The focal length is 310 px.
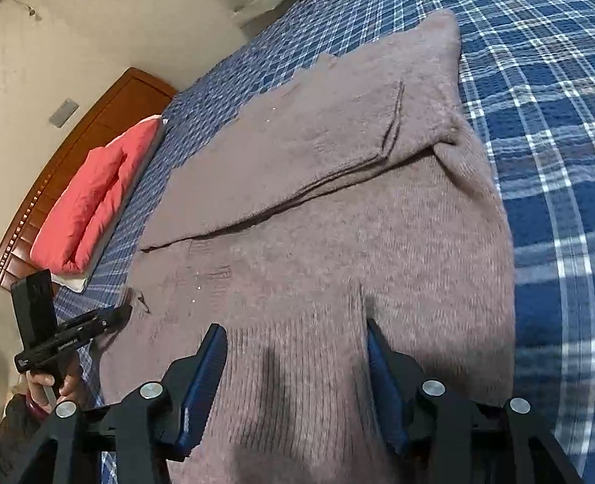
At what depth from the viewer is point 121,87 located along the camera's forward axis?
1.303 metres

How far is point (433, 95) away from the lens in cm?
15.6

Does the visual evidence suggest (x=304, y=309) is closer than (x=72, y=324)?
Yes

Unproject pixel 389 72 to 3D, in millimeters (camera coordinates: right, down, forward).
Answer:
(72, -133, 207)

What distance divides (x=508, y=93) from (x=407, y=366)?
16.3 cm

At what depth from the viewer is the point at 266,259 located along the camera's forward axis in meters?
0.204

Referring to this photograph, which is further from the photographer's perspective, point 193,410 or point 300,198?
point 300,198

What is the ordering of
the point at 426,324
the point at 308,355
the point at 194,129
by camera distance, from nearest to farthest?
the point at 426,324 → the point at 308,355 → the point at 194,129

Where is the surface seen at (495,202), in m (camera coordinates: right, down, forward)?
(0.080, -0.017, 0.106)

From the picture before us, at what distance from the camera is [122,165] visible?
86.4cm

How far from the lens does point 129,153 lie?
0.875m

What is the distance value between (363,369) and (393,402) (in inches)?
1.52

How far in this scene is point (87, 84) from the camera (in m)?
1.205

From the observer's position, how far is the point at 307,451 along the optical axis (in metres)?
0.106

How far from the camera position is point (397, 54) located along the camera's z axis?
0.214 m

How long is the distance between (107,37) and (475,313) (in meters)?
1.953

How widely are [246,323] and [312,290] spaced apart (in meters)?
0.049

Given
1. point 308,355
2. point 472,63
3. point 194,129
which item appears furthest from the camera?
point 194,129

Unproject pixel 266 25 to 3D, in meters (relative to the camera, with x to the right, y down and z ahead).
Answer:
(-0.127, -0.910, 1.059)

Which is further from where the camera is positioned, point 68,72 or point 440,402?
point 68,72

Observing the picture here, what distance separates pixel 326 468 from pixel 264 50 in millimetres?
833

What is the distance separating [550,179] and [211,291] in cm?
23.4

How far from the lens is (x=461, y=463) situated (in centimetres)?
4.5
